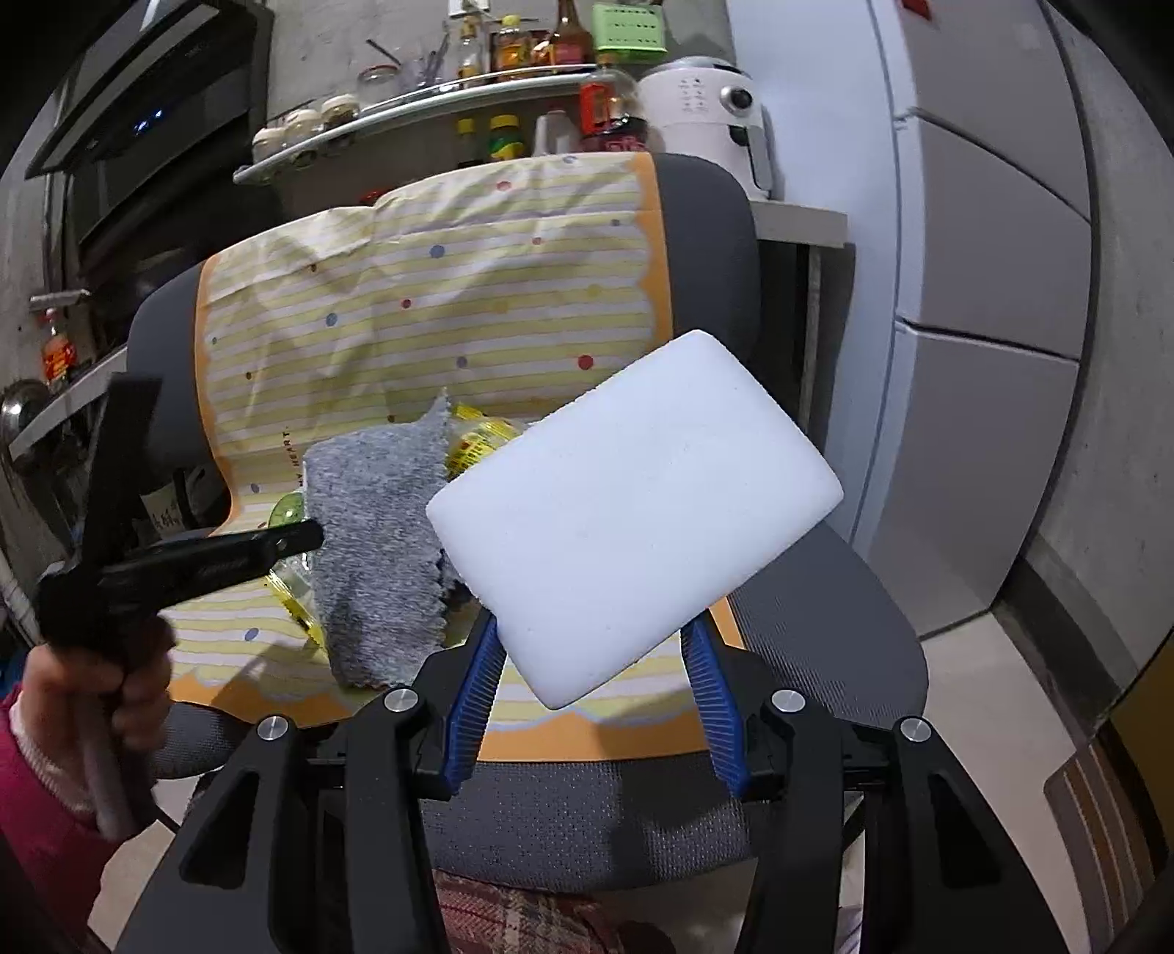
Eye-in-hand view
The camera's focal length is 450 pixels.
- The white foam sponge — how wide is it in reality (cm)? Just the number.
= 6.8
